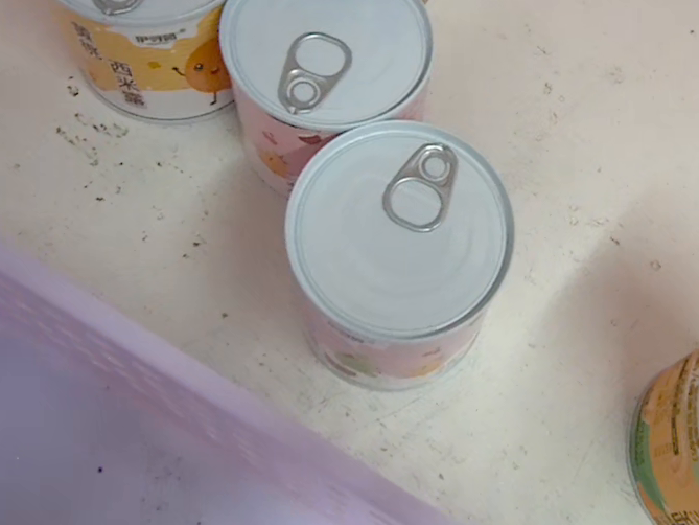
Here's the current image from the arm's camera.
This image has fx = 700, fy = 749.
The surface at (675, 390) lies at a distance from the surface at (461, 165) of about 10.6 centimeters.
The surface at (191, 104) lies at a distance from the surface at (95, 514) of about 14.2 centimeters.
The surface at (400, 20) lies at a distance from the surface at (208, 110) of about 9.3 centimeters.
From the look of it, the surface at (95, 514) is 26.4 centimeters from the camera.
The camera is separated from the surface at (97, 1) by 26.6 centimeters.
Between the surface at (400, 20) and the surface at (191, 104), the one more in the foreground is the surface at (400, 20).
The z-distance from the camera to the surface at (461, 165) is 24.3 centimeters.
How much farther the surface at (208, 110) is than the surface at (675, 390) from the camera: 8.2 centimeters.
